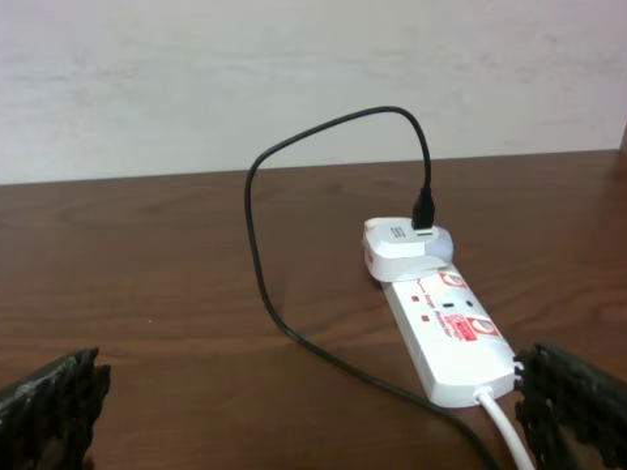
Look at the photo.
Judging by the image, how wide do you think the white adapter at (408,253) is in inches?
2.8 inches
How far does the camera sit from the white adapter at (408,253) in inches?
13.2 inches
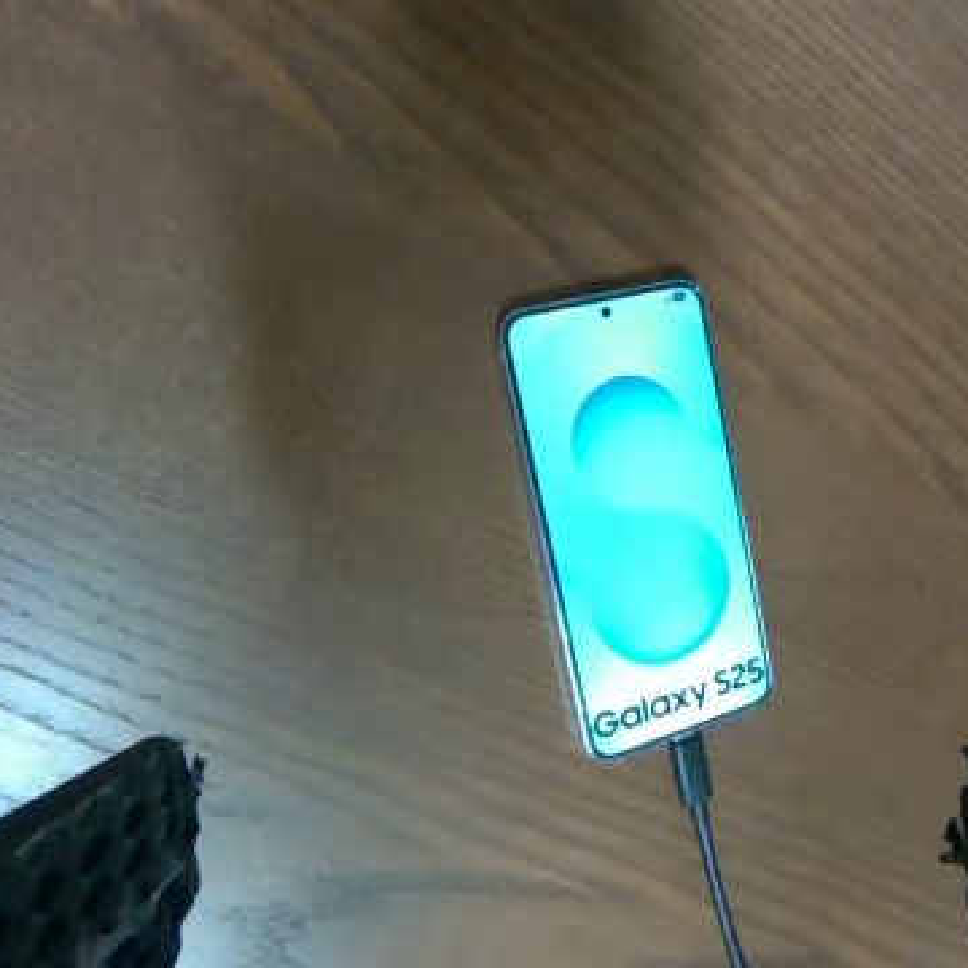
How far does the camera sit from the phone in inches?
10.7 inches
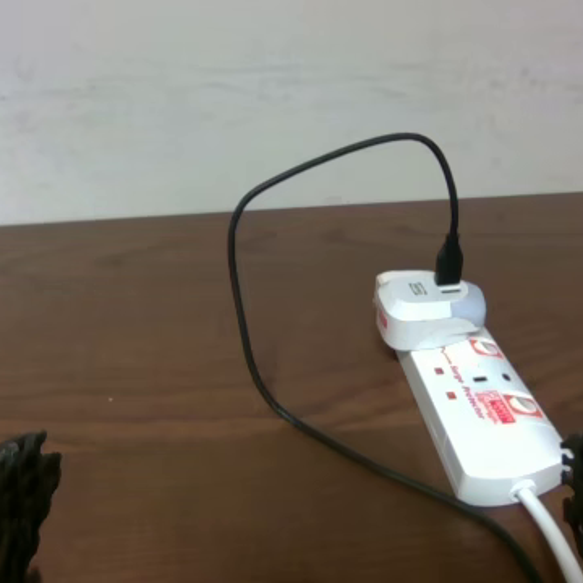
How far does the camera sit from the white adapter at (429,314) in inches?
13.2 inches
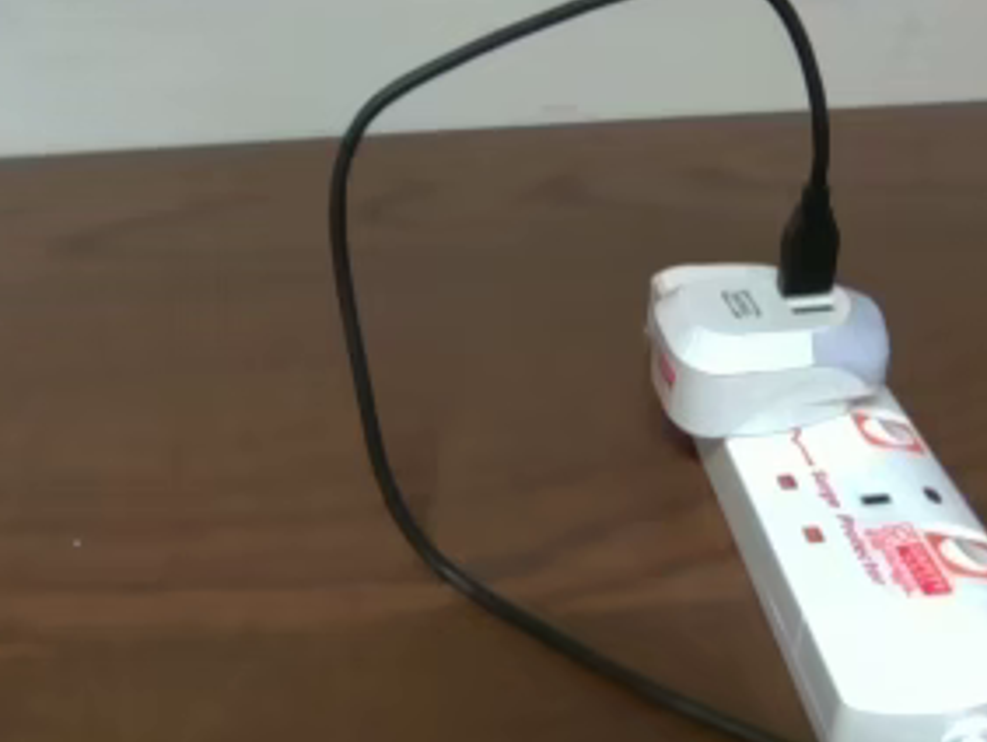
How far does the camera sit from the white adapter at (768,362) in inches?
13.2 inches
